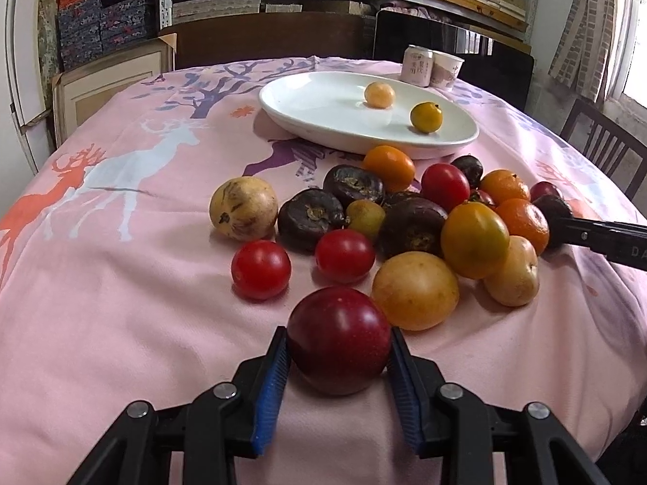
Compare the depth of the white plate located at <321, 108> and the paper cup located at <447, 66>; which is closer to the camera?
the white plate
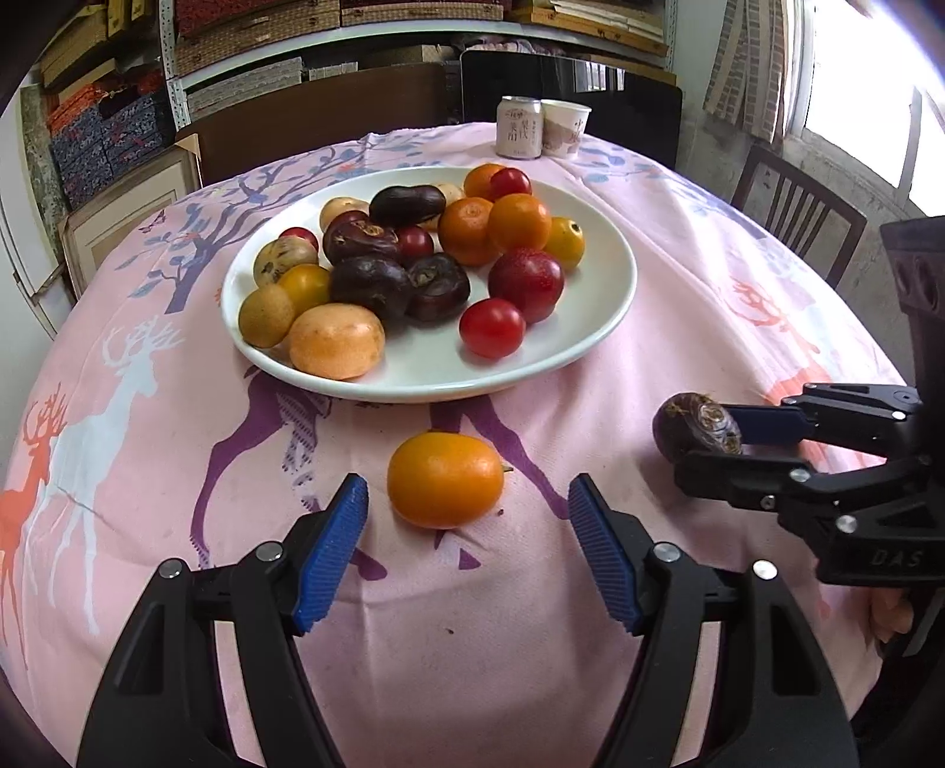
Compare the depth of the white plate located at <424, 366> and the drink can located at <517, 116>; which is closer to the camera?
the white plate
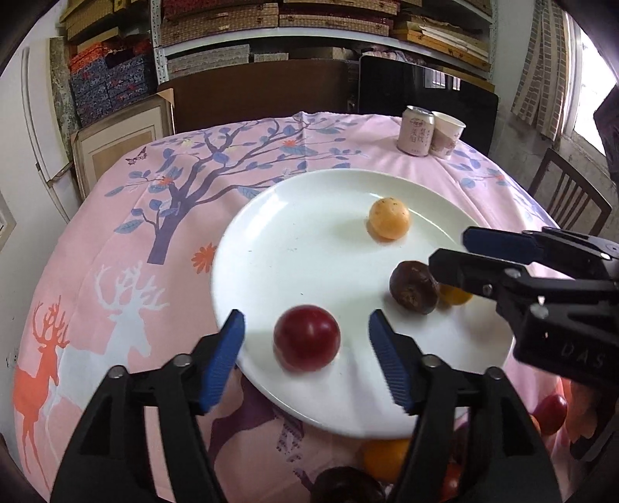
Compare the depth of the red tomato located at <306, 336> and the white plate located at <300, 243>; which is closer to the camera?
the red tomato
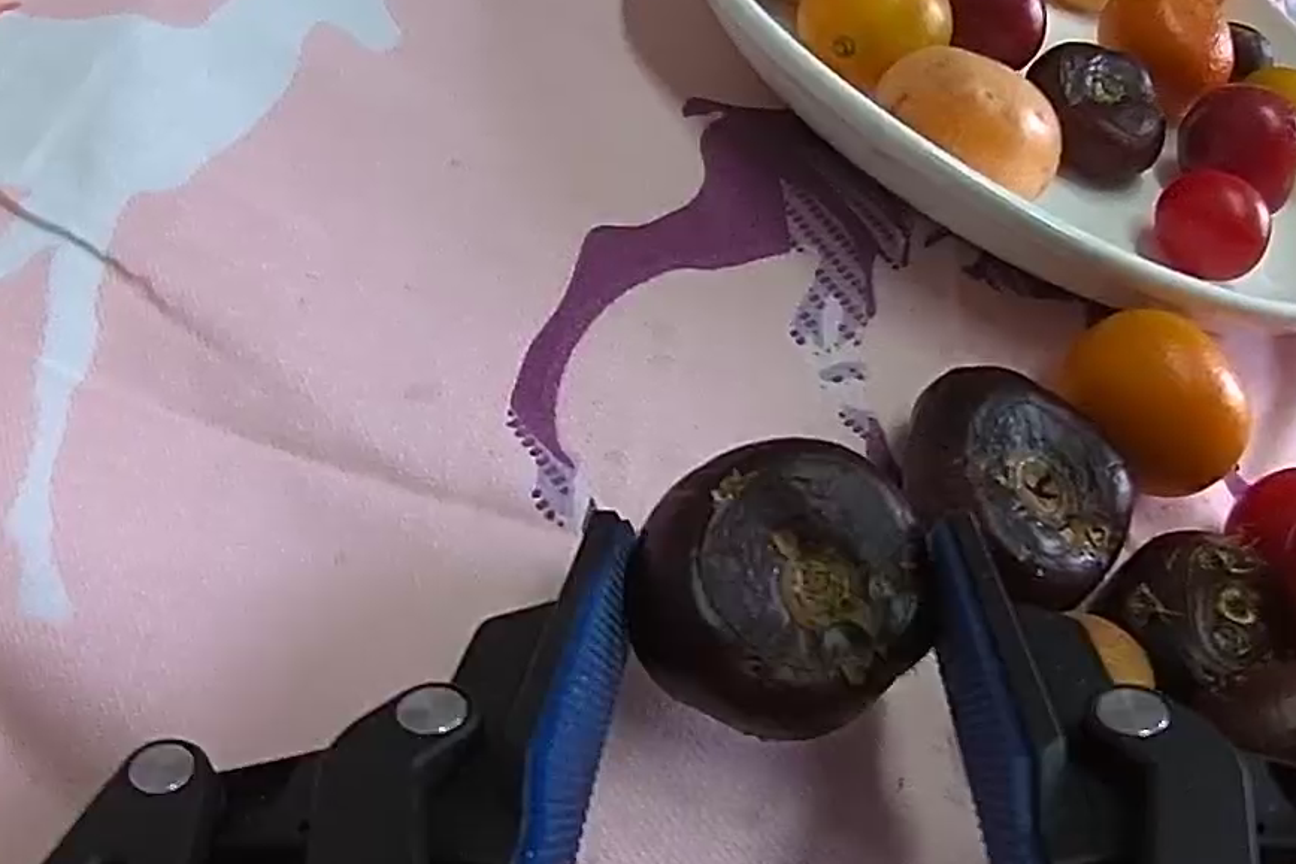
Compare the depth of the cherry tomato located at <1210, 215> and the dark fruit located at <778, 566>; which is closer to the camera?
the dark fruit
